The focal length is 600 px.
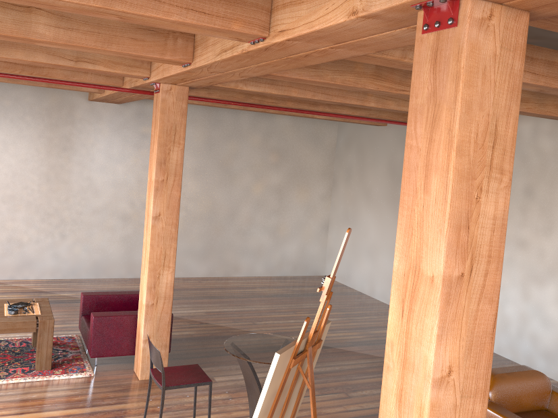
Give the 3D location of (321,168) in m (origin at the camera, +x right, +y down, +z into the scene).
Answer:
(0.87, -0.83, 12.22)

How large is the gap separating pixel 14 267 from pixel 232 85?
583 cm

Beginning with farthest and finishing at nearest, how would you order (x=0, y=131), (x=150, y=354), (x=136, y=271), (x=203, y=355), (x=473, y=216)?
(x=136, y=271), (x=0, y=131), (x=203, y=355), (x=150, y=354), (x=473, y=216)

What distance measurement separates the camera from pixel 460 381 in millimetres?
2228

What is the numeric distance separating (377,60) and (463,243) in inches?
76.1

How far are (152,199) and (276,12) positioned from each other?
10.8 feet

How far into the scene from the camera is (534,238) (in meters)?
7.69

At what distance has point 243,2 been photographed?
3.22 m

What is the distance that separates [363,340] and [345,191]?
421 cm

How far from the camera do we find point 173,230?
624 centimetres

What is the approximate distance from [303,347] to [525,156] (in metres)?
5.87

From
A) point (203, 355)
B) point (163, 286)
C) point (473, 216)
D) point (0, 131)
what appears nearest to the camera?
point (473, 216)

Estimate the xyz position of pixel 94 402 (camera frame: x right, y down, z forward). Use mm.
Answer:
(-1731, 1814, 5708)

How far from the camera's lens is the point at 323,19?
2750 millimetres

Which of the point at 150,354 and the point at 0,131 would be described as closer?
the point at 150,354

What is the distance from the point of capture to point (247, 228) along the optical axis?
11.7 metres

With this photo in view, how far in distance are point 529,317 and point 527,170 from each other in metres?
1.90

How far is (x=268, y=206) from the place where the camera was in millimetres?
11826

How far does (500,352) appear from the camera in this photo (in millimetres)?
8170

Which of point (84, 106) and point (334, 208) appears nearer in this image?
point (84, 106)

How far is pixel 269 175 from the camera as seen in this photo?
38.6ft

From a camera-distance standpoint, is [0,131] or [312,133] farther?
[312,133]

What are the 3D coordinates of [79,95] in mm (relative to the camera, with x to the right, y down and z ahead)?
(-3372, -1928, 10090)
